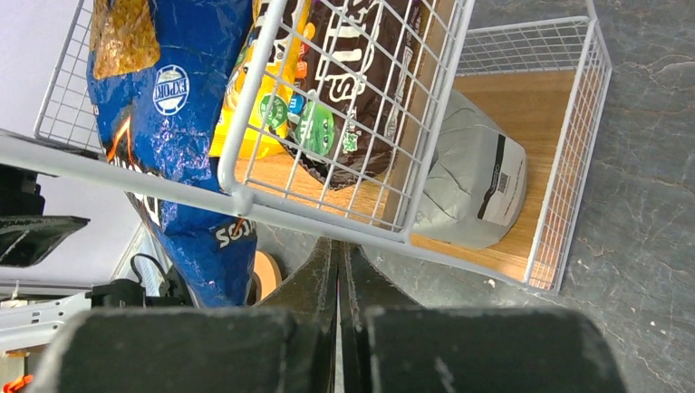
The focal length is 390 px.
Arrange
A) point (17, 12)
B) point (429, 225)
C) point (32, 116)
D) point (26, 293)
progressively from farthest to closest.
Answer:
point (26, 293)
point (32, 116)
point (17, 12)
point (429, 225)

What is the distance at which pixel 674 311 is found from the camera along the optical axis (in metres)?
0.27

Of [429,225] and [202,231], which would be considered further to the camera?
[429,225]

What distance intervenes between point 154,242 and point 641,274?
82.8 centimetres

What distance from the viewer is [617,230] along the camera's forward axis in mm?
305

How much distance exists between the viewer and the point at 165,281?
75.5 cm

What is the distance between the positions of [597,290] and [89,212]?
2.961 feet

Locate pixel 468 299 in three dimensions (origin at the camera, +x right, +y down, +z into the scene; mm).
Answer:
(115, 97, 370)

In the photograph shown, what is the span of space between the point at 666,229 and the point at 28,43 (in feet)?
2.76

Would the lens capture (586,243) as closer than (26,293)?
Yes

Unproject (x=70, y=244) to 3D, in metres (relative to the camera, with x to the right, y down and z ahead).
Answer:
(-0.600, 0.103, 0.833)

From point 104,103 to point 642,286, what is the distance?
0.41m

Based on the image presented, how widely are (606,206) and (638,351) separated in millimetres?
108

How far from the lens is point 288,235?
1.827 ft

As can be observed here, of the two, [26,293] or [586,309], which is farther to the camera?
[26,293]

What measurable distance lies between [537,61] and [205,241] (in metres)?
0.32

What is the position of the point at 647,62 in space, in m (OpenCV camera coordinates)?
(0.244, -0.110, 0.315)

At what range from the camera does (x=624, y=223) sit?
0.30 metres

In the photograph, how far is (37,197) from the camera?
32.1 centimetres

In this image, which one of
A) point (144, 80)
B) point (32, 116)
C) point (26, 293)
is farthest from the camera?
point (26, 293)

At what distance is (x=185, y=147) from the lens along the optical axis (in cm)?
22.0

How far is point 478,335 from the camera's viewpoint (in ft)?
0.11

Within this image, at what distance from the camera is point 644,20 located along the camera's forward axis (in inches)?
12.71
